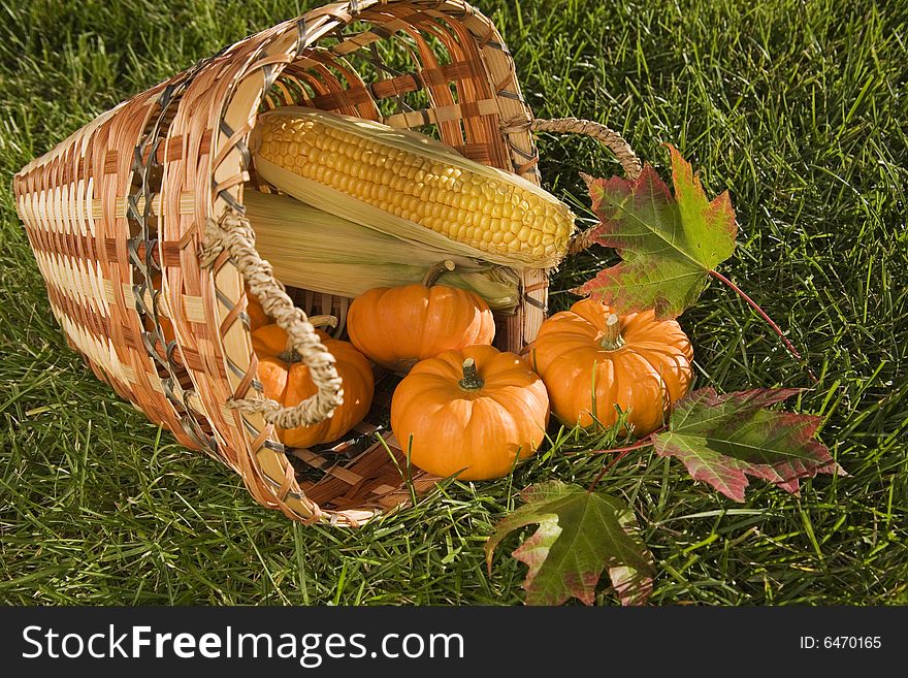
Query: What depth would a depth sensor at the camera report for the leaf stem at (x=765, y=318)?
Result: About 692 mm.
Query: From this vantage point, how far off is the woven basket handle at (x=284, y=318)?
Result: Close to 551 mm.
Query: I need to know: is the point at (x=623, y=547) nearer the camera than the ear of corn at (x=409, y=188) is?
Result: yes
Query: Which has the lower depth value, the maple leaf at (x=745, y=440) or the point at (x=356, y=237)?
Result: It looks like the maple leaf at (x=745, y=440) is nearer.
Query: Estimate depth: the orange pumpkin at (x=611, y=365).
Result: The camera is 671 mm from the orange pumpkin at (x=611, y=365).
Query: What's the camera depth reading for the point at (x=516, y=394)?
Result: 657 mm from the camera.
